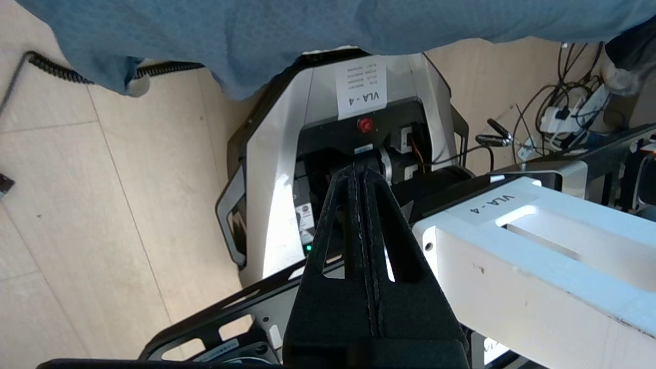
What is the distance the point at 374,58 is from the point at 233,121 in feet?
1.182

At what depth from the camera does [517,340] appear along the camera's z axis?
1.034 feet

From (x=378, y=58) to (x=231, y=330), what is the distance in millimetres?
473

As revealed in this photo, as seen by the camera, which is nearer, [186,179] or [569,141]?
[186,179]

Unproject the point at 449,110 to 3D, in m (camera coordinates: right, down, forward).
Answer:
(0.261, -0.166, 0.706)

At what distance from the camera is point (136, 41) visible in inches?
7.92

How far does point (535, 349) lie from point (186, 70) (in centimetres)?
71.7

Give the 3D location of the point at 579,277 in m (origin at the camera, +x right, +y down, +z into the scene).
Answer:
(0.202, 0.070, 0.263)

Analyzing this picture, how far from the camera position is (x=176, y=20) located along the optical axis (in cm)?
18.4

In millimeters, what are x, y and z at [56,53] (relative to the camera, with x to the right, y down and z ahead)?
(-469, -234, 573)

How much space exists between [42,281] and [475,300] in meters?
0.870

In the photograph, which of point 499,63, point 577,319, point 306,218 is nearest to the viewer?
point 577,319

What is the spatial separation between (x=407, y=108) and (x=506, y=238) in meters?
0.384

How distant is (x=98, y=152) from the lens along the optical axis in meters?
0.667

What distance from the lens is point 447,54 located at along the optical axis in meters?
0.933

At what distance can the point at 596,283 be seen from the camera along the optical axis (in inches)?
10.02

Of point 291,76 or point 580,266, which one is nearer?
point 580,266

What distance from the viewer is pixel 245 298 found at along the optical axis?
319 millimetres

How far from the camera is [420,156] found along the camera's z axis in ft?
2.514

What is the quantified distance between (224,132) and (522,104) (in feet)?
3.311

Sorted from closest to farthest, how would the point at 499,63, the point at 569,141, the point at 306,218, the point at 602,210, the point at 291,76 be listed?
the point at 602,210
the point at 291,76
the point at 306,218
the point at 499,63
the point at 569,141

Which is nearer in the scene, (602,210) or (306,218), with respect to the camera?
(602,210)

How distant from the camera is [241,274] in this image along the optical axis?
684mm
